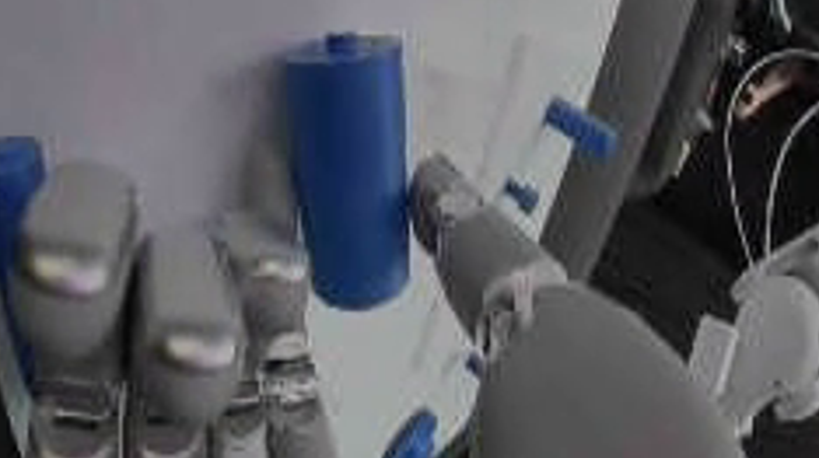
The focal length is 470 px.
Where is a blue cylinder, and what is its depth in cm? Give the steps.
Pixel: (348, 169)
Endpoints: (290, 174), (409, 171)
Size in pixels = sqrt((409 - 290)^2 + (174 - 171)^2) = 119 px
Physical size: about 3.4 cm
Depth = focal length * physical size / size in pixels = 470 * 3.4 / 119 = 13.4 cm
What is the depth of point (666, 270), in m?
2.008
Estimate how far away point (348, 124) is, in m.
0.120
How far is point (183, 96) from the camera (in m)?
0.109
